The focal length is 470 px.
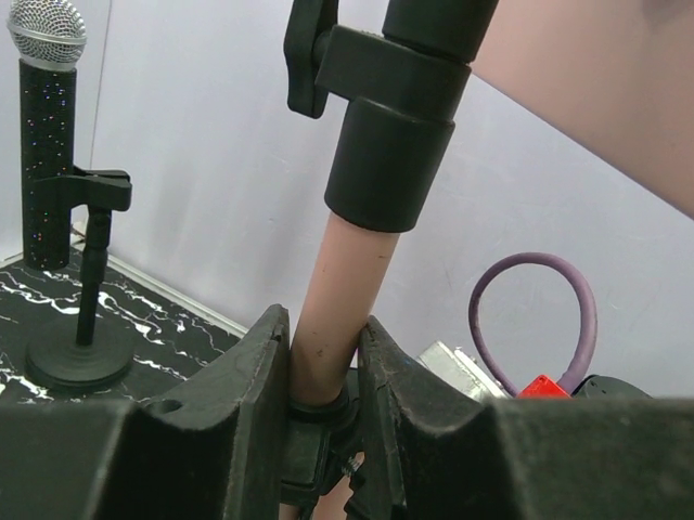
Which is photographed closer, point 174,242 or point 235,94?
point 235,94

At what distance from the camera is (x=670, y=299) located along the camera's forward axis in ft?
1.77

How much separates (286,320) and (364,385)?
0.112 feet

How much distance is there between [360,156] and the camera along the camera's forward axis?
0.10 metres

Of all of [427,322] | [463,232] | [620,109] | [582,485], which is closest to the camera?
[582,485]

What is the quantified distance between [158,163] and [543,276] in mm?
529

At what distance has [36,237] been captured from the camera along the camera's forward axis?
0.40 meters

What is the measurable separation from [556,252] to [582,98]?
17.1 cm

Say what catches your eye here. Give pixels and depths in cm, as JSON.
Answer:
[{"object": "round-based pole", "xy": [82, 359], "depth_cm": 49.5}, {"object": "black grey-headed microphone", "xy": [47, 130], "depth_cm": 36.5}]

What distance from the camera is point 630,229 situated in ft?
1.72

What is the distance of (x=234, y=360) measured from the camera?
0.326 ft

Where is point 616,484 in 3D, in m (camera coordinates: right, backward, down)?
(0.018, -0.031, 0.015)

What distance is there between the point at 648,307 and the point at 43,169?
63.7 centimetres

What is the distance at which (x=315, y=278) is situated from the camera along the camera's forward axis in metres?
0.12

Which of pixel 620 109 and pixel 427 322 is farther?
pixel 427 322

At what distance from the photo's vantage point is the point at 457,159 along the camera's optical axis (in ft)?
1.78

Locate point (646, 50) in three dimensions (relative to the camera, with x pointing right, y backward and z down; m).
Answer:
(0.289, -0.458, -0.202)

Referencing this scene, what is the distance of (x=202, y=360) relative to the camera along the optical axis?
585 millimetres
